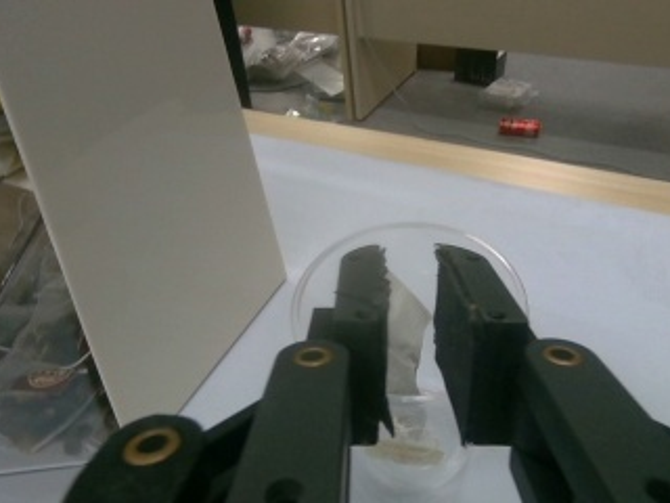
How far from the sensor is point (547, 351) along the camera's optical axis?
69 mm

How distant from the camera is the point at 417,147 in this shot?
407 millimetres

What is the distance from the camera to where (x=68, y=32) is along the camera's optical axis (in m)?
0.138

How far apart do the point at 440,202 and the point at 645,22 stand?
1232 millimetres

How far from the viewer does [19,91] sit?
131 millimetres

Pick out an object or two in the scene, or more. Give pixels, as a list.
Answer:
- thin translucent tea bag (409,325)
- cup (499,258)

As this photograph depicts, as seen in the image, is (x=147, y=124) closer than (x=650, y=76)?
Yes

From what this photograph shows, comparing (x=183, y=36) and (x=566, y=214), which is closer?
(x=183, y=36)

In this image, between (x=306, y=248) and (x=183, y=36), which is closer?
(x=183, y=36)

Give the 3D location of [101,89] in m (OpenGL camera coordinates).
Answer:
(-0.075, 0.052, -0.151)

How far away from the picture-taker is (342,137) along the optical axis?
43.5cm

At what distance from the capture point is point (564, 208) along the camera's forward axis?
29.9 cm

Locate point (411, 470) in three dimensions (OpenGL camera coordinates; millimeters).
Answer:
(30, -84, -172)

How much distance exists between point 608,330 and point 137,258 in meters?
0.226

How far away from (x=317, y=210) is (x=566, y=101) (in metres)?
1.755

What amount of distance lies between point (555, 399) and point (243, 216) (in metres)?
0.191

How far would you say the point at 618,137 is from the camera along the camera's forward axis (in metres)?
1.491

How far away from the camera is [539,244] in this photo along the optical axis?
277 mm
